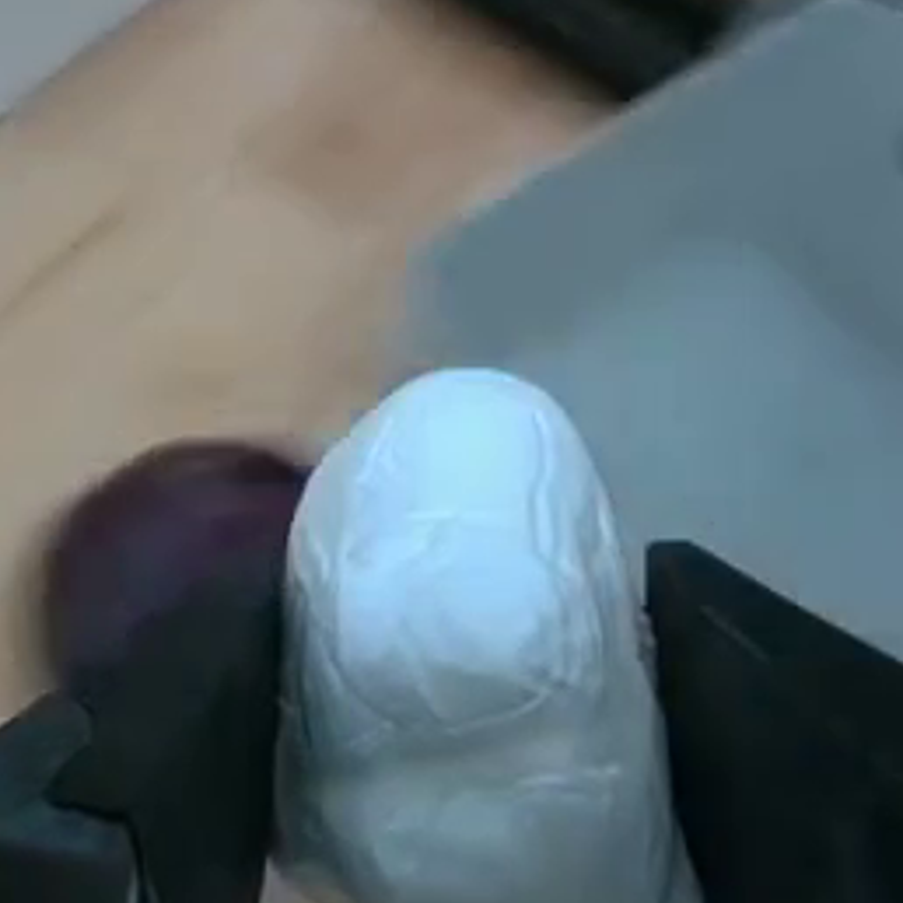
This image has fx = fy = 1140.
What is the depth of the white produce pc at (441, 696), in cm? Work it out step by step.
Physical span ≈ 3.0 cm
Edge pixels: (281, 696), (656, 696)
Span in the image = 656 − 281 = 375 px
Distance from the camera = focal length × physical span ÷ span in the image = 1140 × 3.0 ÷ 375 = 9.1 cm
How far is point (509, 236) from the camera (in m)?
0.207
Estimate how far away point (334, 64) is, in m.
0.328
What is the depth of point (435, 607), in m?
0.089
